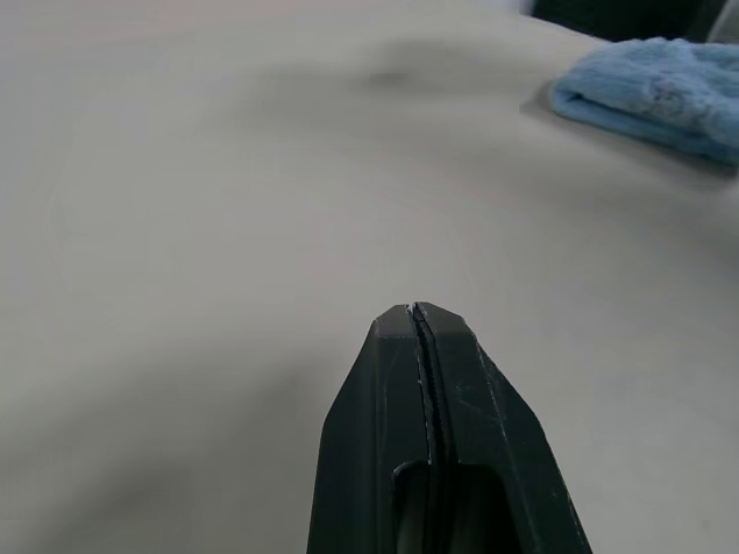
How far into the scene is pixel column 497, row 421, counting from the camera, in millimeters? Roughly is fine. 63
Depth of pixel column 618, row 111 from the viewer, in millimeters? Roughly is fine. 344
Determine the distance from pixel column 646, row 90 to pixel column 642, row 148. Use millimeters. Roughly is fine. 41
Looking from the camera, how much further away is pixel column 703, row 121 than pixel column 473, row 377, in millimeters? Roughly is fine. 234
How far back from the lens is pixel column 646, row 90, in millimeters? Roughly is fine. 322
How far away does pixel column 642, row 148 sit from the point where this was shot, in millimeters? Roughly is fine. 338
